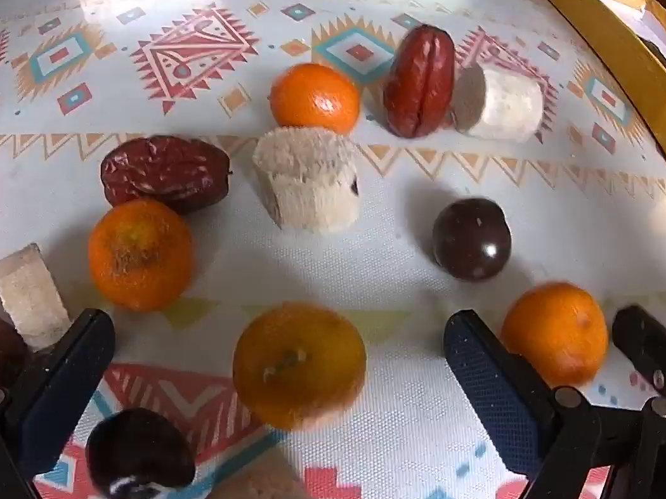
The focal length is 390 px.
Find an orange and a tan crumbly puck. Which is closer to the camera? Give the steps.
Orange: at (139, 245), depth ≈ 10.0 cm
Tan crumbly puck: at (305, 168), depth ≈ 12.1 cm
Comparison: 10.0 < 12.1
Closer: orange
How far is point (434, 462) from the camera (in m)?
0.088
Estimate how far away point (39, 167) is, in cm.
15.3
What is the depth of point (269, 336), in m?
0.085
